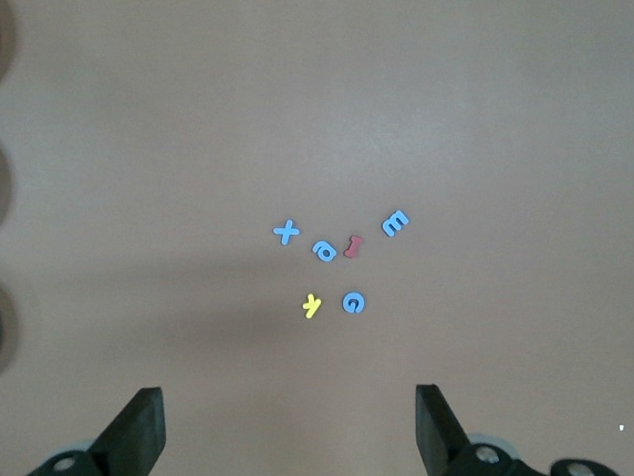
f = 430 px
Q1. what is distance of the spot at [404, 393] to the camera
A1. 0.668 m

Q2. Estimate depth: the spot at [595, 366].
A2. 0.664 m

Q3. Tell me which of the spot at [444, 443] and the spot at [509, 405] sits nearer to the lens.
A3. the spot at [444, 443]

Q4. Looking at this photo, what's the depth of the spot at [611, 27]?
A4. 0.603 m

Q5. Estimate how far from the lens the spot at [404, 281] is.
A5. 0.647 m

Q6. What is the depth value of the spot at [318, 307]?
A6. 0.648 m

